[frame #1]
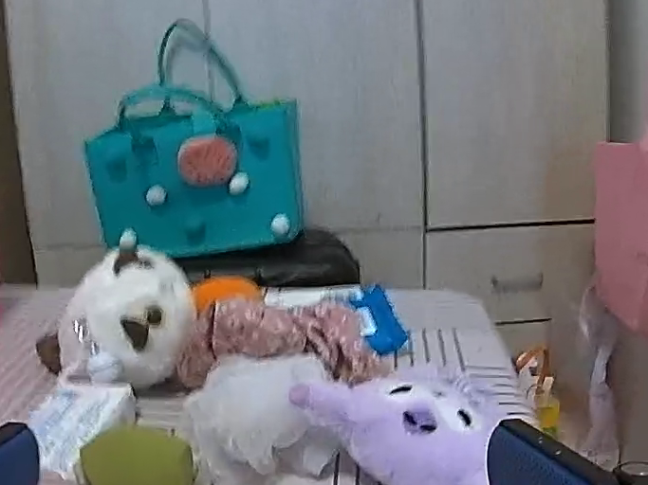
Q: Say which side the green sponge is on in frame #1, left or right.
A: left
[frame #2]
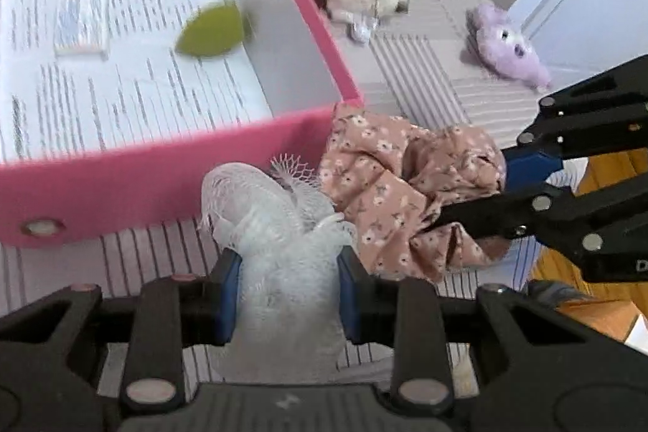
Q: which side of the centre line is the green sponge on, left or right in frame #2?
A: left
